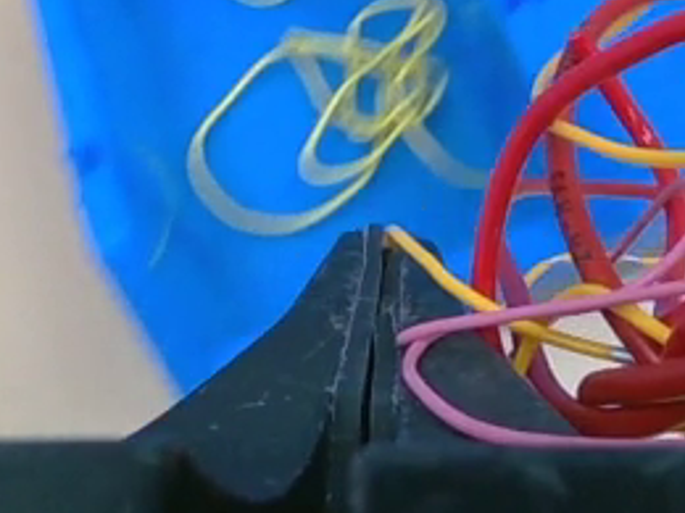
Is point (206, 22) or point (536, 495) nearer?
point (536, 495)

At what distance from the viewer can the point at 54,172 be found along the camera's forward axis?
17.82 inches

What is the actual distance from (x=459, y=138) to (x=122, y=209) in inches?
6.11

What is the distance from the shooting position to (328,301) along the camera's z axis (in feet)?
0.372

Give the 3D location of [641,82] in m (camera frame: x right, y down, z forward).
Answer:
(0.125, -0.072, 0.416)

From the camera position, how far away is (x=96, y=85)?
0.341m

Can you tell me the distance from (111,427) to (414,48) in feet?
0.631

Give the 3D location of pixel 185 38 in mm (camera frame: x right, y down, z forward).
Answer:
(-70, -98, 460)

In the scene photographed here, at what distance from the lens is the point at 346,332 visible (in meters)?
0.104

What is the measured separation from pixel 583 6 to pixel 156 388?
0.775 feet

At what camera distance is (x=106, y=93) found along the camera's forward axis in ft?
1.144

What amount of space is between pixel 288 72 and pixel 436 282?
0.337 m

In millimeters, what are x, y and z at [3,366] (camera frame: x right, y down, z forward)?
(-133, 42, 426)

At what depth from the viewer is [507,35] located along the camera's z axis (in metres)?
0.319

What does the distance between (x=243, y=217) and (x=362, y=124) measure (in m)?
0.061

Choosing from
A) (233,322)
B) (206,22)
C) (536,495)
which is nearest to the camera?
(536,495)

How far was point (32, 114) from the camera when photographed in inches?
18.31

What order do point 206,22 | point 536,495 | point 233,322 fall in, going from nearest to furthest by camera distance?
point 536,495, point 233,322, point 206,22

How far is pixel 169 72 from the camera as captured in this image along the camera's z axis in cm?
45.5

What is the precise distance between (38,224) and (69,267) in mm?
26

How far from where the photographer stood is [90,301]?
42.8cm

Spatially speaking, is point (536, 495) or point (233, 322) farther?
point (233, 322)
